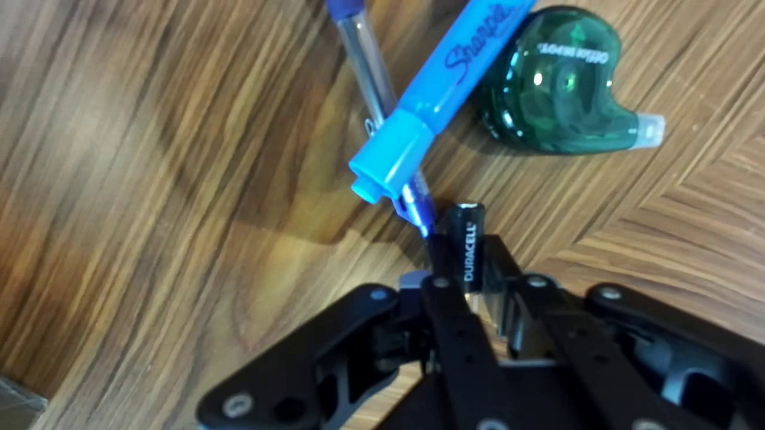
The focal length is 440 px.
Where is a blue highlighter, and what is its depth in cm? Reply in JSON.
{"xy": [439, 95], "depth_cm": 14.0}
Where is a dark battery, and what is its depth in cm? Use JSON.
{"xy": [465, 242], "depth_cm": 15.9}
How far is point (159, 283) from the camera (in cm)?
16.0
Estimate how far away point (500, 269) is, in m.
0.139
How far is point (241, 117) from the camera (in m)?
0.152
